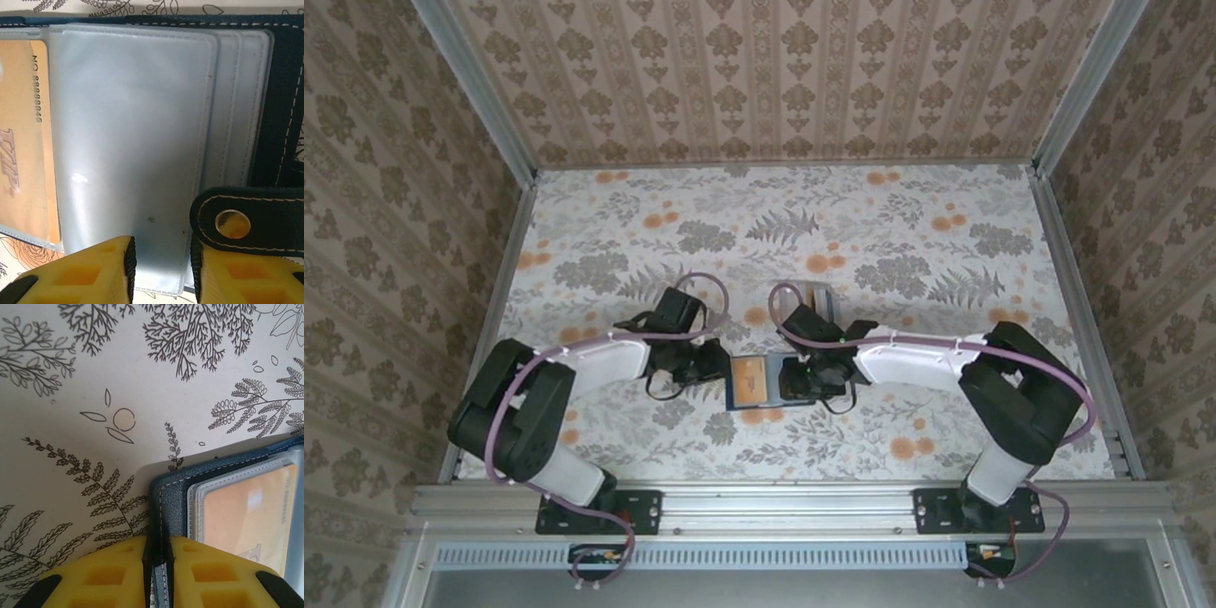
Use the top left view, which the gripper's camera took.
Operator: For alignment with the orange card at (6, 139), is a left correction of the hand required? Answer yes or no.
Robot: yes
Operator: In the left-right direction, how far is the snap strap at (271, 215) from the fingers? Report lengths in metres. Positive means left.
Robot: -0.027
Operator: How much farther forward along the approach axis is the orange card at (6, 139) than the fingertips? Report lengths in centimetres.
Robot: 3.0
